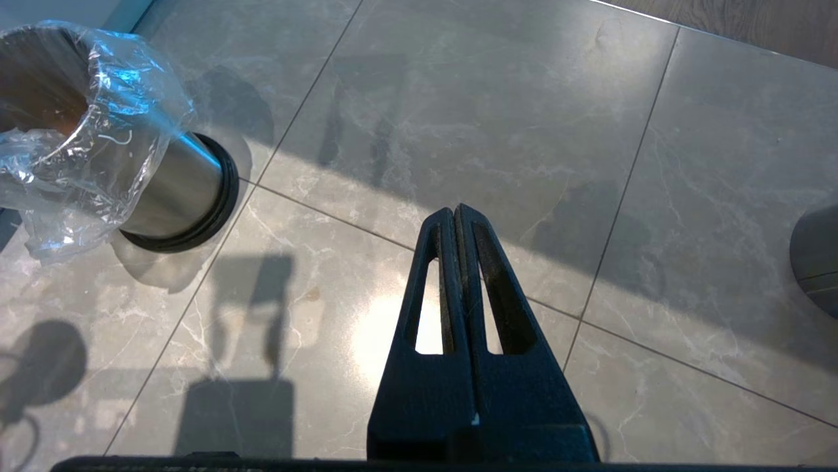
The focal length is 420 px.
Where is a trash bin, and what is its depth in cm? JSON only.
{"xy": [106, 169], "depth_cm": 47.2}
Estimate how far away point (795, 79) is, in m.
0.71
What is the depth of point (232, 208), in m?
0.72
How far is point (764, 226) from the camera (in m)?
0.66
